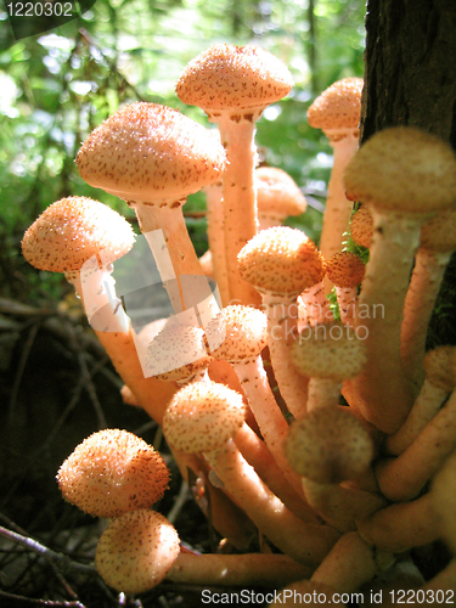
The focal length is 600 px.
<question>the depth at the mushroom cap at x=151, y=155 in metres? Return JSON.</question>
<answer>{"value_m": 0.167}</answer>
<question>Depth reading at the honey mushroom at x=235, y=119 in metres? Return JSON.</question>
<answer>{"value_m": 0.208}</answer>
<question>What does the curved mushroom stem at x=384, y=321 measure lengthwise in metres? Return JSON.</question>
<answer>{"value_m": 0.055}</answer>
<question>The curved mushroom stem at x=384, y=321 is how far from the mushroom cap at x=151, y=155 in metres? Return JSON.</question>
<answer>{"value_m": 0.078}</answer>
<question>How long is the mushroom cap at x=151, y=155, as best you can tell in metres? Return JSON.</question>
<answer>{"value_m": 0.041}</answer>
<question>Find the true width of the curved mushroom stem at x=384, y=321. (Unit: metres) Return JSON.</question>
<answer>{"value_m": 0.011}</answer>
